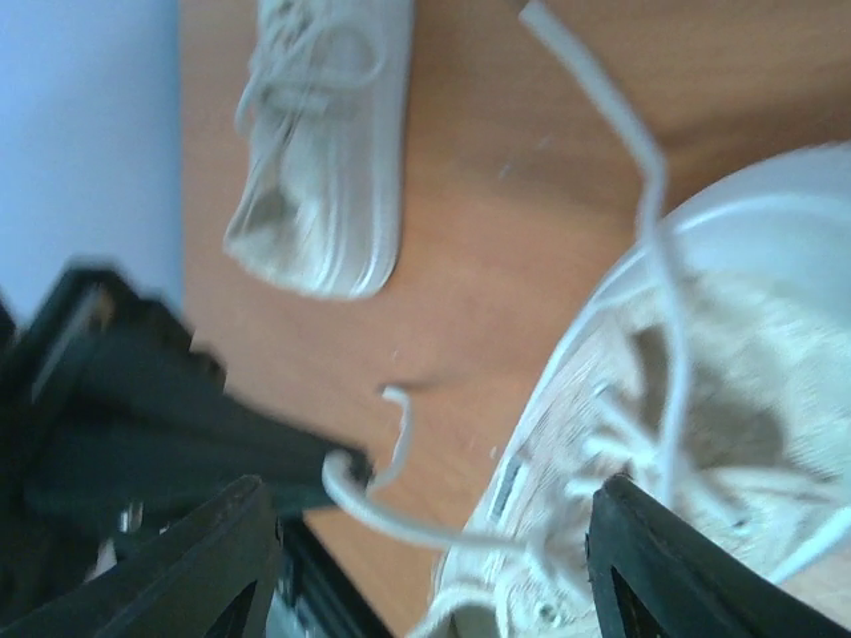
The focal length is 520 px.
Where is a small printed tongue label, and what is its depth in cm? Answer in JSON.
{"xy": [515, 471], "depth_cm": 18.0}
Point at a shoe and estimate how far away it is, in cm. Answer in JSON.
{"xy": [314, 225], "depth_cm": 28.7}
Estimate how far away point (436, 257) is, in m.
0.286
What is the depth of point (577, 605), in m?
0.152
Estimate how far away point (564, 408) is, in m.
0.170
